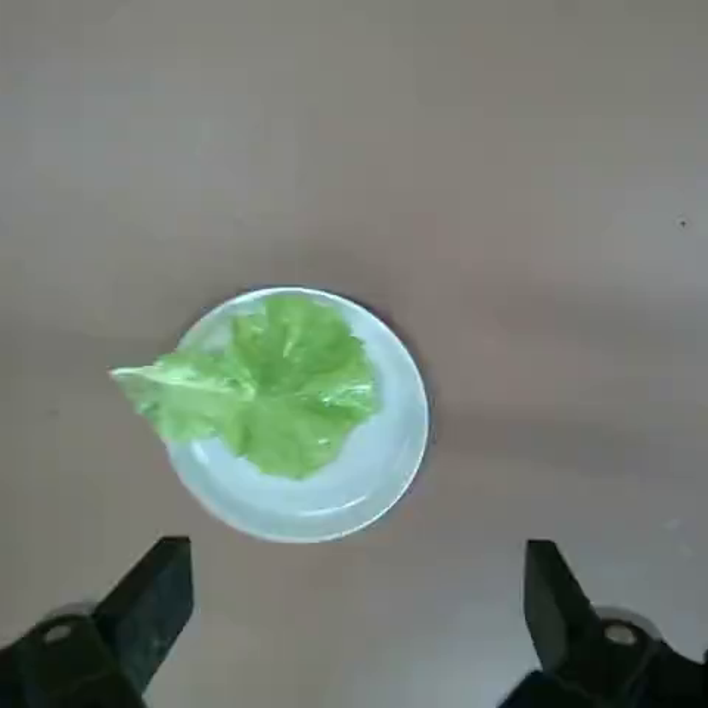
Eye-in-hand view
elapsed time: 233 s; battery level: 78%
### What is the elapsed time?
The elapsed time is 233 s.

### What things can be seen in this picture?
A green lettuce leaf on a round white plate, a plain brownish surface, and two dark gripper fingers are in view.

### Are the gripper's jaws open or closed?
Open, spread wide apart

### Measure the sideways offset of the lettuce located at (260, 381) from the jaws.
8.7 cm left

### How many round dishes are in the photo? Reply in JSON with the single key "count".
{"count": 1}

